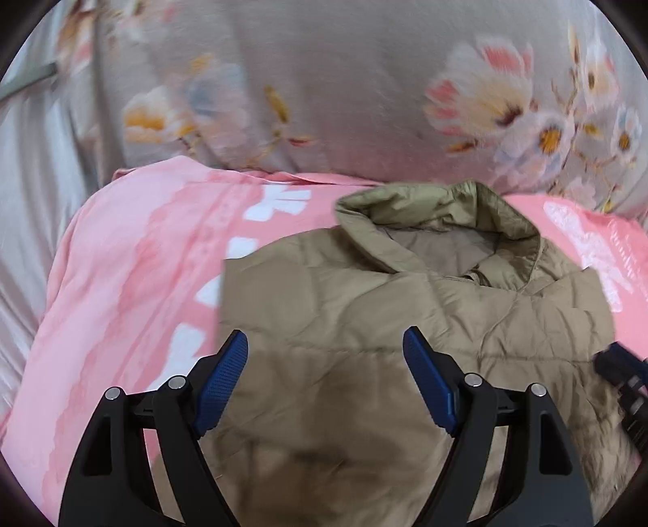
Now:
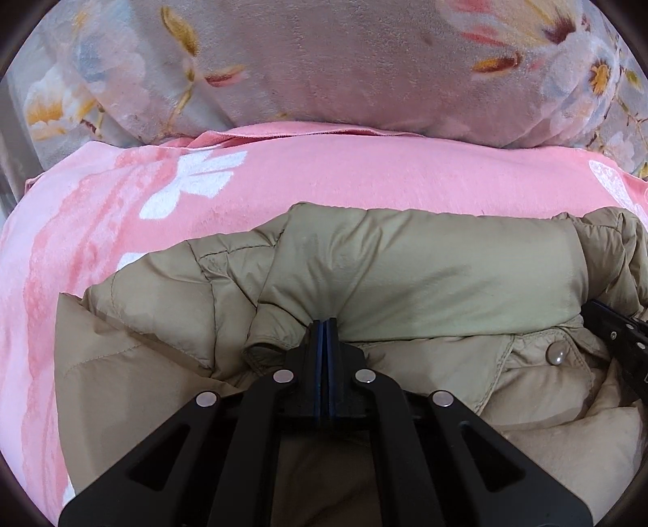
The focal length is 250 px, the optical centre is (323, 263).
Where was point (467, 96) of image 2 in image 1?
[443, 166]
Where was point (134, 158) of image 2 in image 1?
[223, 177]
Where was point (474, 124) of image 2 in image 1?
[449, 183]
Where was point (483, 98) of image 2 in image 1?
[454, 167]
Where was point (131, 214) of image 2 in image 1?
[236, 214]
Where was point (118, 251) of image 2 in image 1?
[229, 234]
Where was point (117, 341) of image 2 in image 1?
[260, 269]
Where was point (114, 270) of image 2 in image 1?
[227, 245]
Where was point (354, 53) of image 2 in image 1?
[379, 141]
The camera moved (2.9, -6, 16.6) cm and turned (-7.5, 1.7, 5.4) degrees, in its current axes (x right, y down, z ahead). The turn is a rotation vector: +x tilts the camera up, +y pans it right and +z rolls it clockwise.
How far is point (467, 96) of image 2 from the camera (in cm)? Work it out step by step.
In image 1: (443, 166)
Lens distortion: too large to triangulate
Estimated depth ≈ 17.6 cm
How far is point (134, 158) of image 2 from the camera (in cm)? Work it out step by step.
In image 1: (223, 177)
Lens distortion: too large to triangulate
Estimated depth ≈ 22.7 cm
